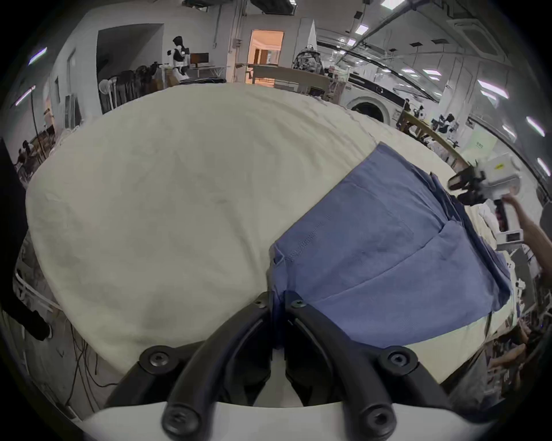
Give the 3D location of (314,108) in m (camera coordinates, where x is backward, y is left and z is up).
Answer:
(-0.477, -0.134, 0.396)

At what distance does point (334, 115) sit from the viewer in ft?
1.56

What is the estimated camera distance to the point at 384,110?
3.463 ft

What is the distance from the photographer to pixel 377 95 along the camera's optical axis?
0.97m

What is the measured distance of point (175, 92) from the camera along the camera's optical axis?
18.28 inches

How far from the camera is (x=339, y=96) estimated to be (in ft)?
3.67

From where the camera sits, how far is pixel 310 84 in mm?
1181

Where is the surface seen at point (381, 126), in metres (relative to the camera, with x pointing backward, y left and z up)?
(-0.616, -0.524, 0.474)

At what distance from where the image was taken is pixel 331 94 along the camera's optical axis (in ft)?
3.91

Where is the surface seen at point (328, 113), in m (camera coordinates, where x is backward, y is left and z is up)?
(-0.467, -0.178, 0.371)

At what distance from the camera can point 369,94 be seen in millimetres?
989

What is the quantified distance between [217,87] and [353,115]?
2.009 ft

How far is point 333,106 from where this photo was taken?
0.64 meters
